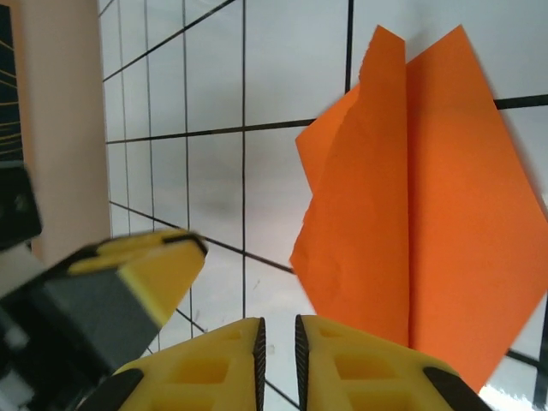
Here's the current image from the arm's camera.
[request] What's the camera depth reading for the spot at <57, 62> (millimetres)? A rough figure will do.
[reply] 588mm
[request] How much distance separates the camera from the spot at <65, 292> (millimetres)? A rough figure will do.
[reply] 151mm
[request] Depth to the spot at <266, 76>, please. Use millimetres. A rough figure will do.
[reply] 238mm
[request] Can you estimate how far the spot at <358, 346> is from the spot at <65, 292> (millimetres)? A rough figure will do.
[reply] 138mm
[request] the depth at the spot at <358, 346> (millimetres)? A rough figure will do.
[reply] 71mm
[request] the depth at the spot at <396, 365> (millimetres)? A rough figure will do.
[reply] 63mm
